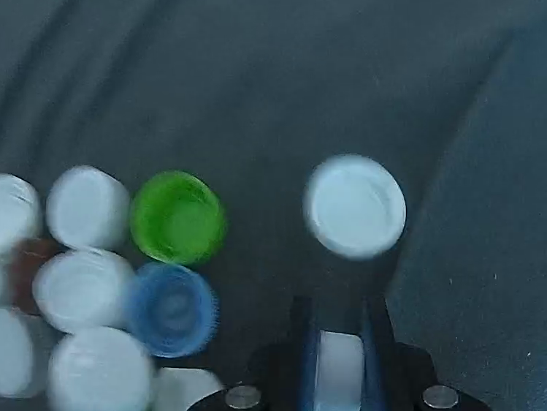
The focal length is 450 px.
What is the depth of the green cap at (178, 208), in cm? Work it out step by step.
Physical span: about 3.2 cm
Edges: (178, 171), (178, 263)
Span in the image = 263 - 171 = 92 px
Depth = focal length * physical span / span in the image = 450 * 3.2 / 92 = 15.7 cm
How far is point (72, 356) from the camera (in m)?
0.129
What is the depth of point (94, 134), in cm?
16.7
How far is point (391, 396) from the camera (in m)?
0.084
